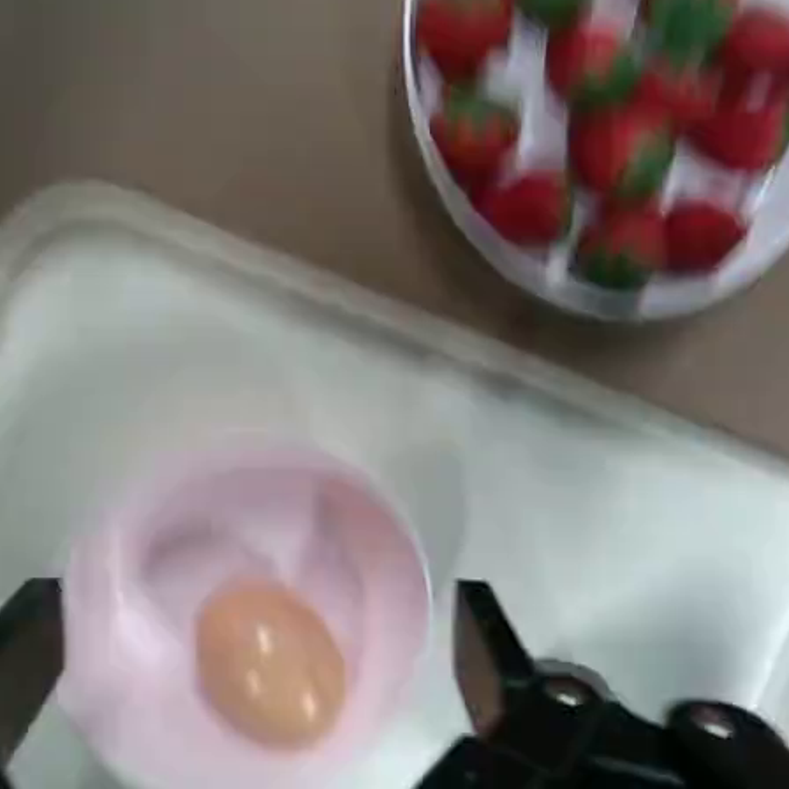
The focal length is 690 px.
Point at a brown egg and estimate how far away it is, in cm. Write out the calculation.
Position in the image: (265, 659)
Endpoints: (206, 601), (331, 726)
Apparent size = sqrt((331 - 206)^2 + (726 - 601)^2) = 177 px
Real size: about 5.9 cm
Depth = focal length * real size / apparent size = 690 * 5.9 / 177 = 23.0 cm
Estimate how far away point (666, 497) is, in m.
0.276
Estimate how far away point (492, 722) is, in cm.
10.2
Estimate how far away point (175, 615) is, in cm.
22.8
